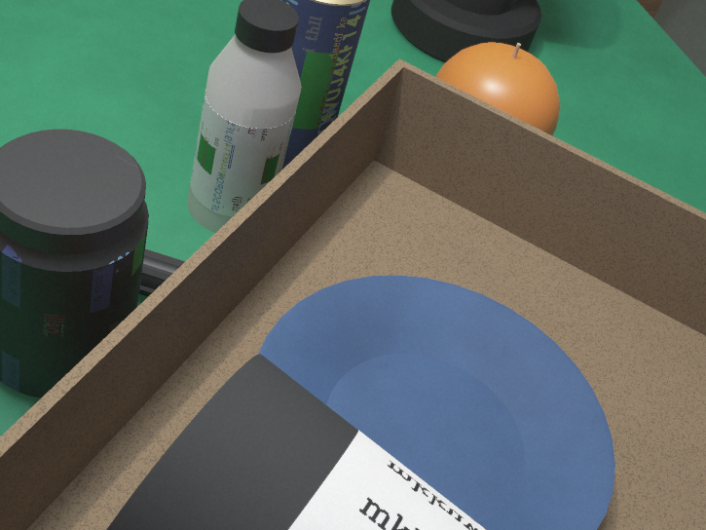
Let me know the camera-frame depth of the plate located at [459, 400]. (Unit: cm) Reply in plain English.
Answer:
It's roughly 52.6 cm from the lens.
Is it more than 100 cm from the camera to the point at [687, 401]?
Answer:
No.
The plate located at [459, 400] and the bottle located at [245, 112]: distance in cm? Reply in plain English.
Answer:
Just about 18.2 cm.
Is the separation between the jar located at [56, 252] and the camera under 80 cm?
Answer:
Yes.
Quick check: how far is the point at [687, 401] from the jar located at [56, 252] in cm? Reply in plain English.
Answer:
roughly 35.1 cm
